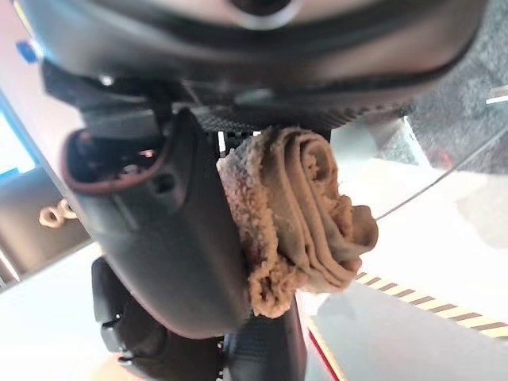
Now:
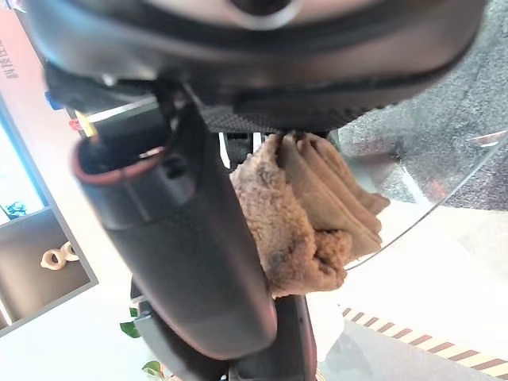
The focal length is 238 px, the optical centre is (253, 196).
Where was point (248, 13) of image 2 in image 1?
on the gripper
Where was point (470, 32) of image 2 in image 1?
on the gripper
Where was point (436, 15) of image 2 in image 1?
on the gripper
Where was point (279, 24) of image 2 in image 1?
on the gripper
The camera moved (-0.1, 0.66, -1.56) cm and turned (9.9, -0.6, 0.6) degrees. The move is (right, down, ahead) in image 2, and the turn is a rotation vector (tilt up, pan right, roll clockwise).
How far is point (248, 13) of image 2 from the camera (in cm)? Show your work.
Same point in image 1: it moves with the camera, so can't triangulate
Depth by eye ~ 4.5 cm
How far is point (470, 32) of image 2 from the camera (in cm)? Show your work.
Same point in image 1: it moves with the camera, so can't triangulate
Depth by eye ~ 5.0 cm
